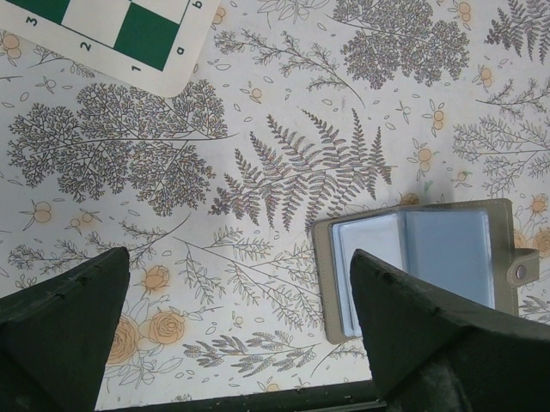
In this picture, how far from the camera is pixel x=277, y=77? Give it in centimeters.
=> Estimated at 28.9 cm.
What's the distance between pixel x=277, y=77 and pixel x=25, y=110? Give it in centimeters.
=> Looks like 18.3 cm.
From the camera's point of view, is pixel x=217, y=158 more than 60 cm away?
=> No.
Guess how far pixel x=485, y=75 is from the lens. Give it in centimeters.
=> Maybe 34.4 cm.
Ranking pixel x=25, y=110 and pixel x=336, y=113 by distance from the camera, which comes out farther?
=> That would be pixel x=336, y=113.
